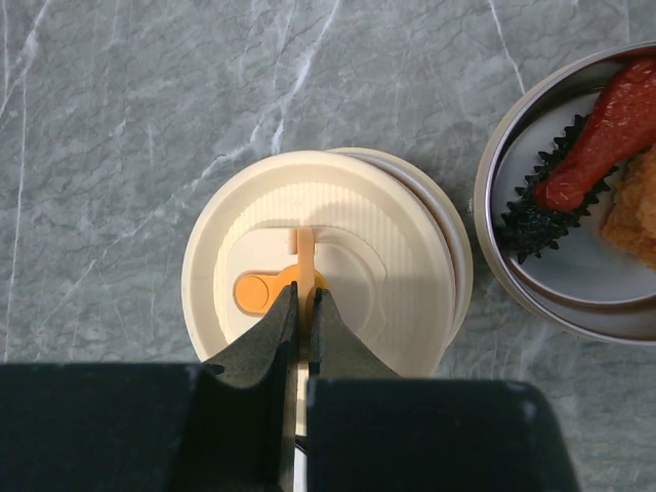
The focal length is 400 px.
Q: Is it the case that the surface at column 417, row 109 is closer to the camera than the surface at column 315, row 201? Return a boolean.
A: False
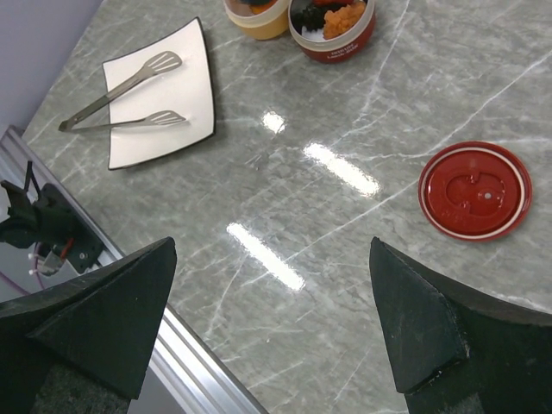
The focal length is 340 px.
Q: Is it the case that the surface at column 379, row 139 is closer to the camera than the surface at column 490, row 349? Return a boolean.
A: False
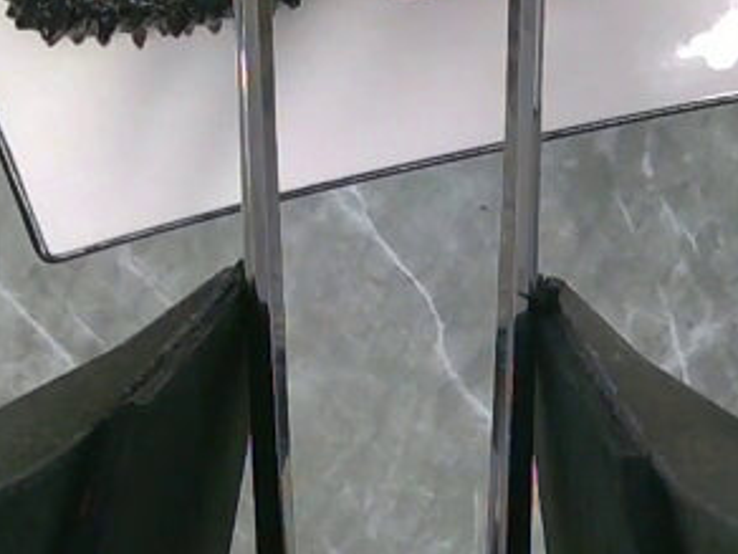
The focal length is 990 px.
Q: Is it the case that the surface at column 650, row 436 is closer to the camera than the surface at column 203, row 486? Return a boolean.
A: True
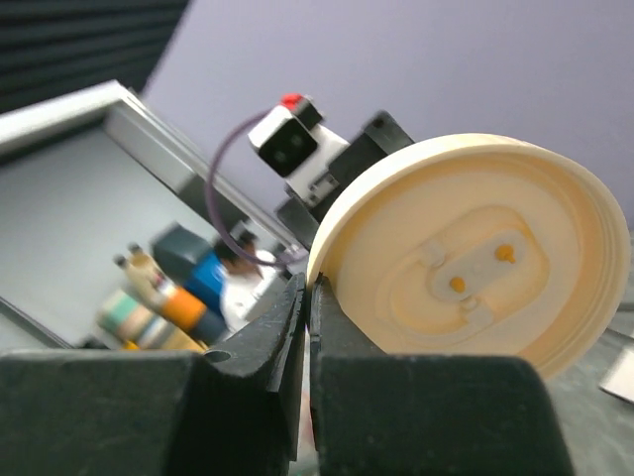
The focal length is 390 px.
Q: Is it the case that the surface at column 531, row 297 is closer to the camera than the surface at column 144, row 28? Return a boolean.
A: True
